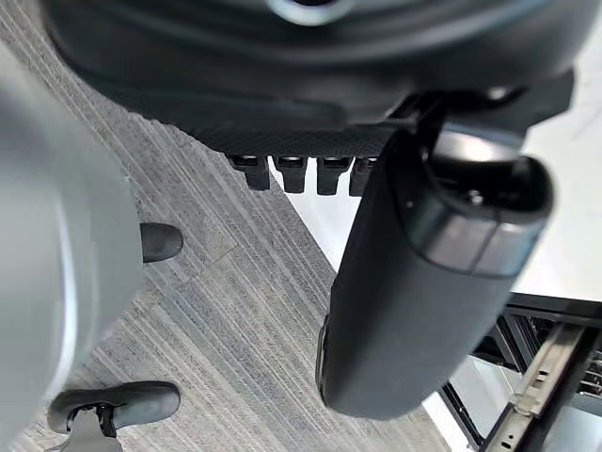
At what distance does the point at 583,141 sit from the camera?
7.77 inches

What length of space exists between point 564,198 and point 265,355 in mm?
567

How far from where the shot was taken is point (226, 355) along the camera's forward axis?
578 millimetres

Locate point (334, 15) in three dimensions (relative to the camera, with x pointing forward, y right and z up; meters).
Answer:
(0.035, 0.002, 0.028)

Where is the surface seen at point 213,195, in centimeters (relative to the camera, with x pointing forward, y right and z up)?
(56.9, -20.3, 9.1)

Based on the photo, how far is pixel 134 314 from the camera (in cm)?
51.6

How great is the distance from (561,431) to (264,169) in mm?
346

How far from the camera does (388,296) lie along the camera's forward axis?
5.0 cm

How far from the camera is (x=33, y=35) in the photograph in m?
0.45

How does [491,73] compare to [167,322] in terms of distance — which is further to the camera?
[167,322]

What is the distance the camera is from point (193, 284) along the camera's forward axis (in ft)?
1.81

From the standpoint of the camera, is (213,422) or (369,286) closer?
(369,286)

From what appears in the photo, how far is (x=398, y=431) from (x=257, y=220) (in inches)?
27.09

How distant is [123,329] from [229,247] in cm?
23.4

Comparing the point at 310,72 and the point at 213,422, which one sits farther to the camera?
the point at 213,422

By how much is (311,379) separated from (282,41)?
2.339 feet

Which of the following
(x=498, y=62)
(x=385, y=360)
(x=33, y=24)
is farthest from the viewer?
(x=33, y=24)

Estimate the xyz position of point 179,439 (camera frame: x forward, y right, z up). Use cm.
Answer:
(54.8, -26.4, -38.7)

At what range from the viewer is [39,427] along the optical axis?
45.7cm

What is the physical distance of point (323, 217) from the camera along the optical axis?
1.877ft

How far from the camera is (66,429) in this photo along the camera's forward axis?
1.478 ft

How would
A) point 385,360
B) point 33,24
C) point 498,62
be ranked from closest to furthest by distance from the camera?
point 498,62 < point 385,360 < point 33,24

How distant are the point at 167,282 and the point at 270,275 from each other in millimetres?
199
